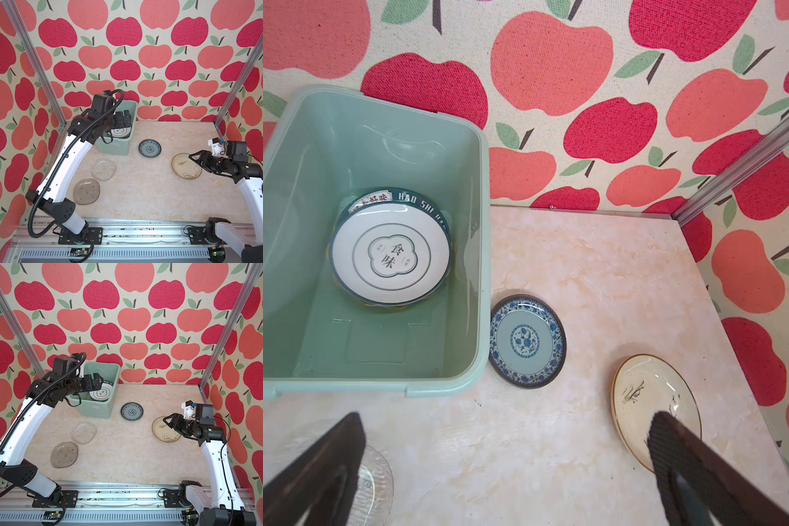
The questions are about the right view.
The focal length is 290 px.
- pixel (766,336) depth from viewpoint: 69.1 centimetres
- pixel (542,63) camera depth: 42.7 centimetres
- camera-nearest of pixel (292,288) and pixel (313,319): pixel (292,288)
